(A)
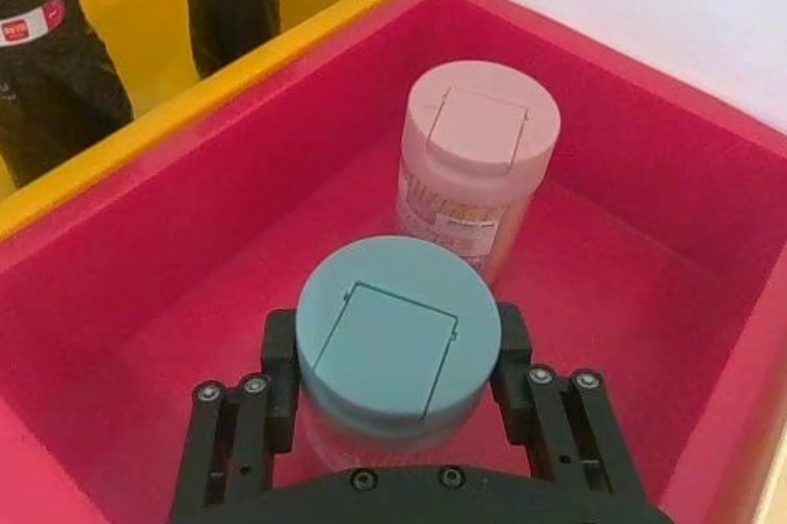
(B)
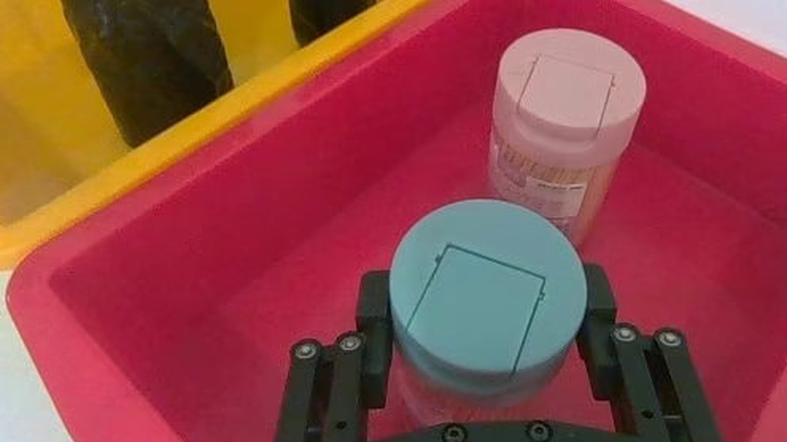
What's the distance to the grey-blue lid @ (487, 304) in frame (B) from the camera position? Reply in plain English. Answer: Approximately 14.9 centimetres.
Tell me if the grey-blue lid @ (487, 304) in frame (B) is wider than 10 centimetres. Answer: No.
